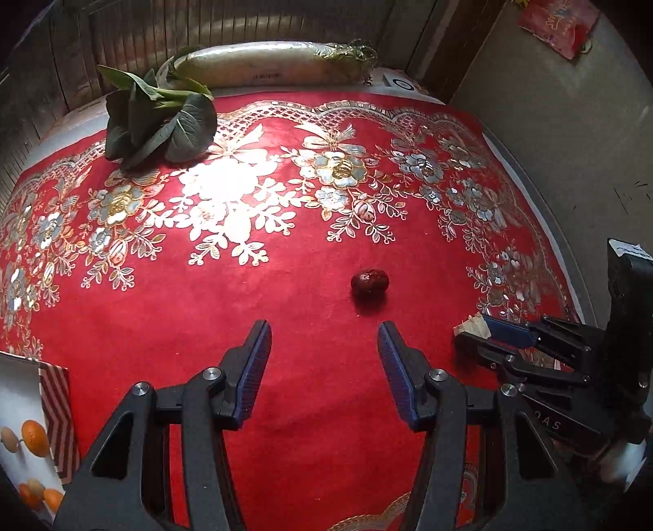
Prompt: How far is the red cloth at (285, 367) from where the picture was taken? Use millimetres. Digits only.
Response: 150

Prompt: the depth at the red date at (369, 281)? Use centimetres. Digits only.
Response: 16.8

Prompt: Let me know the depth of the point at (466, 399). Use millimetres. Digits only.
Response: 63

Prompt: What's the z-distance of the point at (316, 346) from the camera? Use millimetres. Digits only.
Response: 160

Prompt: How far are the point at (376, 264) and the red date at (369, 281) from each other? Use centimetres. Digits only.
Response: 3.2

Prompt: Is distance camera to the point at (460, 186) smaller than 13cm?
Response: No

